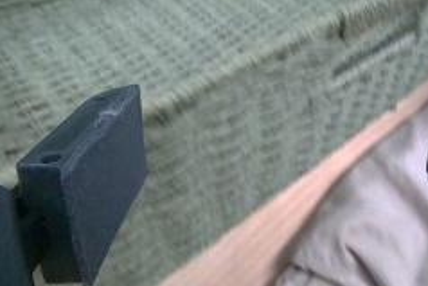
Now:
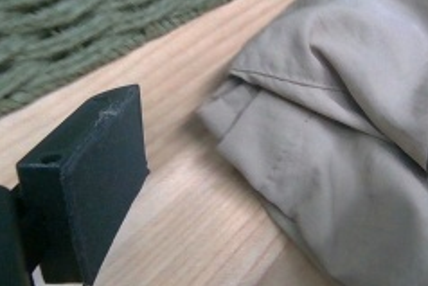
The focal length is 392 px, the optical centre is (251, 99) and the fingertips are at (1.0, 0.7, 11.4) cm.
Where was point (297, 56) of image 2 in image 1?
[338, 254]
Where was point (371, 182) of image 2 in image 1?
out of view
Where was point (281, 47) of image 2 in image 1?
[326, 247]
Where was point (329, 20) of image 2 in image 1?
[358, 229]
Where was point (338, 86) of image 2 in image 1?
[366, 275]
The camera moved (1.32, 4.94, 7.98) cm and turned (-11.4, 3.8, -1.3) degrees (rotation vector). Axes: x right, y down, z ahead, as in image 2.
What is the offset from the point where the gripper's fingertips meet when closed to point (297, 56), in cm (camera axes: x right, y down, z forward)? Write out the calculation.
Match in image 1: (338, 254)
Lens distortion: small
With the camera's turn undone = (338, 254) rotated by (11.4, -3.8, 1.3) degrees = (305, 170)
Disparity in y = 170 - 56 = 114 px
Pixels from centre = 170 - 99 = 71 px
Depth = (focal length · move down - pixels from centre · move ahead) / disparity = (392 · 4.94 - 71 · 7.98) / 114 = (1936.48 - 566.58) / 114 = 1369.9 / 114 = 12.0 cm
Right of the camera = (x - centre x) · depth / focal length = (297 - 251) · 12.0 / 392 = 1.4 cm
Down from the camera = (y - centre y) · depth / focal length = (56 - 99) · 12.0 / 392 = -1.3 cm
Offset = (right, down, depth) - fingertips = (1.4, -1.3, 12.0) - (1.0, 0.7, 11.4) = (0.4, -2.0, 0.6) cm
Between the fingers? maybe
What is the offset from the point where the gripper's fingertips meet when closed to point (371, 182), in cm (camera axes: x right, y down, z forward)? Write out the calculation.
Match in image 1: out of view, so can't triangulate
Estimated depth ≈ 11.3 cm
Right of the camera = (x - centre x) · depth / focal length = (371 - 251) · 11.3 / 392 = 3.5 cm
Down from the camera = (y - centre y) · depth / focal length = (182 - 99) · 11.3 / 392 = 2.4 cm
Offset = (right, down, depth) - fingertips = (3.5, 2.4, 11.3) - (1.0, 0.7, 11.4) = (2.5, 1.7, -0.1) cm
Between the fingers? maybe
